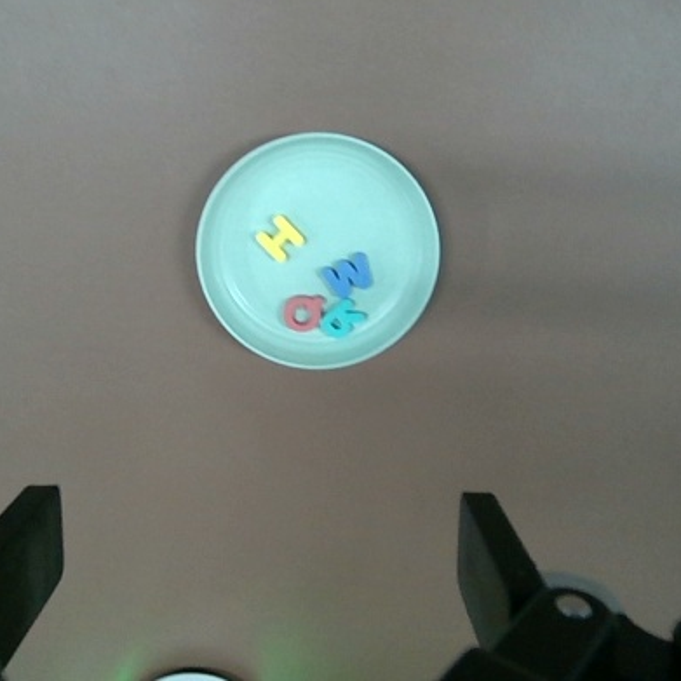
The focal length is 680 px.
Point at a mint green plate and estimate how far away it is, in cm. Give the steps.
Position in the image: (340, 188)
Edges: (197, 250), (439, 250)
Apparent size = 439 − 197 = 242 px
Real size ≈ 20.1 cm
Distance = focal length × real size ÷ apparent size = 680 × 20.1 ÷ 242 = 56.5 cm
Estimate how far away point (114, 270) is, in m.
0.585
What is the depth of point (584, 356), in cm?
61.6
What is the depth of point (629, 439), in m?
0.639
